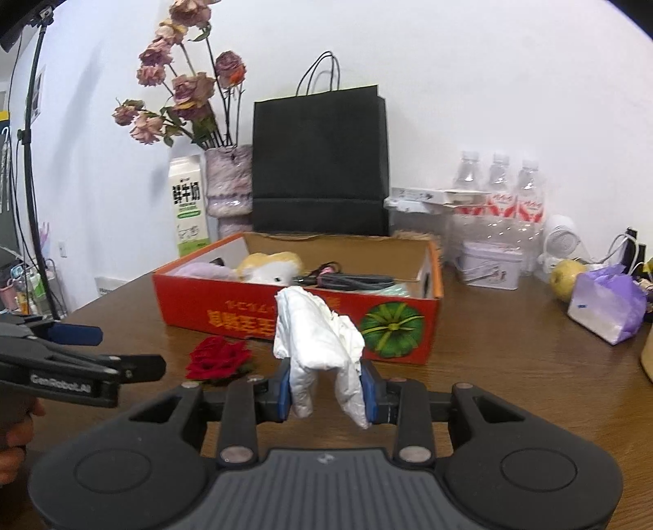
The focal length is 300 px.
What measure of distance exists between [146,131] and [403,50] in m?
0.541

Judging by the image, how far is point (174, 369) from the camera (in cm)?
27.3

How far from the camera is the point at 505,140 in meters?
0.463

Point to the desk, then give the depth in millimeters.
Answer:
[510, 375], 248 millimeters

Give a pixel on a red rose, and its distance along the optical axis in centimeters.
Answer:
[218, 359], 24.6 centimeters

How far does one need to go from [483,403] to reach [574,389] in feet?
0.809

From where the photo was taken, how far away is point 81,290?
3.922ft

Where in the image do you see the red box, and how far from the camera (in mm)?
[229,310], 313 mm

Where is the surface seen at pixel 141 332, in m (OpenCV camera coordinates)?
(-0.244, 0.050, 0.343)

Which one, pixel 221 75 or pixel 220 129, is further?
pixel 220 129

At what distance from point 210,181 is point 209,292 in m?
0.365

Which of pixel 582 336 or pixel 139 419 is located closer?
pixel 139 419

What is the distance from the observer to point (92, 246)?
101.8 centimetres

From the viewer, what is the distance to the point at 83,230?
3.319 ft

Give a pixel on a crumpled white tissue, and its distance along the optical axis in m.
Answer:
(318, 347), 0.113 m

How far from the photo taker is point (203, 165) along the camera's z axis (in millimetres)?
569

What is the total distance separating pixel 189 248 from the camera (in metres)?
0.606

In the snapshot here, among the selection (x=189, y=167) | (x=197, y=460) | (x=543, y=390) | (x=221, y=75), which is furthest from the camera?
(x=189, y=167)

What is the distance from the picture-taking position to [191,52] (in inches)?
22.71

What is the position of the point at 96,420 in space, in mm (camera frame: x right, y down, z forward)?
(-206, 113, 194)

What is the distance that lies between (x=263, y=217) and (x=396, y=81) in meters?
0.393
